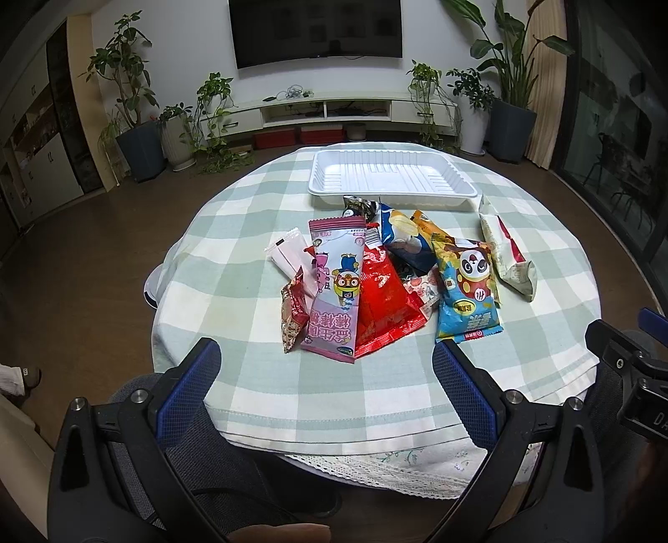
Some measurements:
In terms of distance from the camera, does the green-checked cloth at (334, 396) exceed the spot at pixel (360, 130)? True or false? false
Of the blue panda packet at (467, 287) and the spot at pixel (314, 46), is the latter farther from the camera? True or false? true
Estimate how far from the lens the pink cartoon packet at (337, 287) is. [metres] 0.206 m
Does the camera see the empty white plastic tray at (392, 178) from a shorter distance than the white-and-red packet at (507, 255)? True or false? false
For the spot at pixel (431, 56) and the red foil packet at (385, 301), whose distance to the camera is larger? the spot at pixel (431, 56)
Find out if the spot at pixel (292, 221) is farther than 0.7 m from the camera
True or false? false
